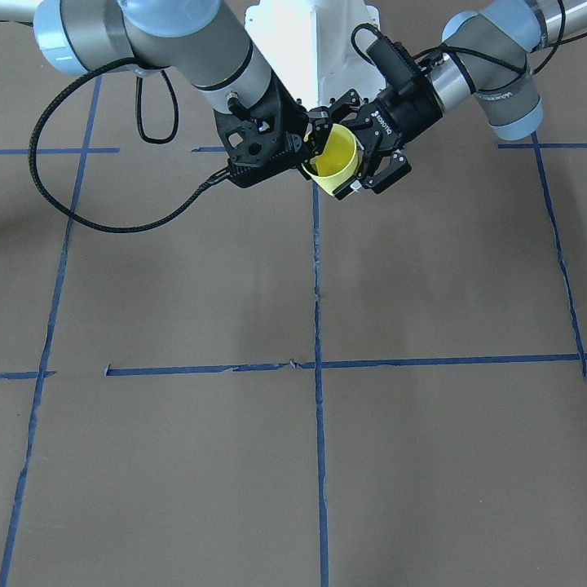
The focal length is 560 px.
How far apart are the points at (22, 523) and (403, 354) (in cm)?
55.6
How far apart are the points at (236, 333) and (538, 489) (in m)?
0.486
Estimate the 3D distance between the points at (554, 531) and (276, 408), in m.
0.413
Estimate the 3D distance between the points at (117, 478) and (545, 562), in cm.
57.9
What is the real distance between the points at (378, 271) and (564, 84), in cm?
54.7
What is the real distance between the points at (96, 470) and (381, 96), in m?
0.623
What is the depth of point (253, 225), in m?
0.925
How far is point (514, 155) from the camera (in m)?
1.010
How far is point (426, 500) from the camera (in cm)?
76.2
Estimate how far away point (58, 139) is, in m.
0.973
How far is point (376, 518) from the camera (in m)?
0.749
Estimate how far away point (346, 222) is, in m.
0.935
